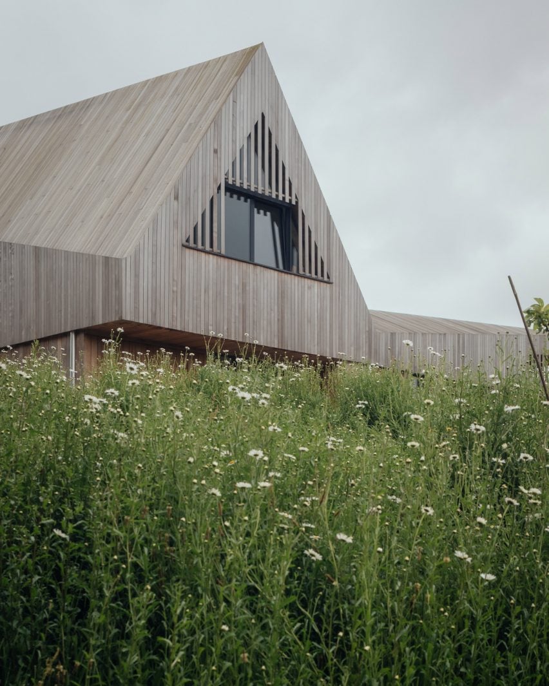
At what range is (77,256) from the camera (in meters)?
13.9

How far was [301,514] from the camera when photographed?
5.52 m

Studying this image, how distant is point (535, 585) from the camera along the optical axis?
17.8 feet

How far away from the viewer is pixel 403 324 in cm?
2195

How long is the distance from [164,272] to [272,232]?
3.25 metres

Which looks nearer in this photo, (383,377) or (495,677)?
(495,677)

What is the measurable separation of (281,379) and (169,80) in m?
9.68

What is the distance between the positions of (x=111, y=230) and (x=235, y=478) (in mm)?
9364

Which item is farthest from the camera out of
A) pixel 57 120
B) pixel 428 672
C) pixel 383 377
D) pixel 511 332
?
pixel 511 332

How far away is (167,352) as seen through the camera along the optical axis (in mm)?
15414

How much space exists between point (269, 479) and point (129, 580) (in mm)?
1421

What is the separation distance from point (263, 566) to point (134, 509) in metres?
0.82

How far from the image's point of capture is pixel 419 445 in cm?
620

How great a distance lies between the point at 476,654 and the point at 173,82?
15.0m

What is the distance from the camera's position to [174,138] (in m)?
15.5

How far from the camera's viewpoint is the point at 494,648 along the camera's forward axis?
4.84 meters

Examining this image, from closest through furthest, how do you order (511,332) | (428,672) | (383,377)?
1. (428,672)
2. (383,377)
3. (511,332)

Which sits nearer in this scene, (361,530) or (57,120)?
(361,530)

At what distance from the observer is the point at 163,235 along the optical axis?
46.3 feet

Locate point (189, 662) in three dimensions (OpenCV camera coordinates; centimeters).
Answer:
(-43, 162, 434)

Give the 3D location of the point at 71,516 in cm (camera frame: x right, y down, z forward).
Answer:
(-115, 98, 484)

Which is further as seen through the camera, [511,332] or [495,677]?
[511,332]

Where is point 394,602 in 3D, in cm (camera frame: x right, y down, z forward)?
(66, 144, 473)
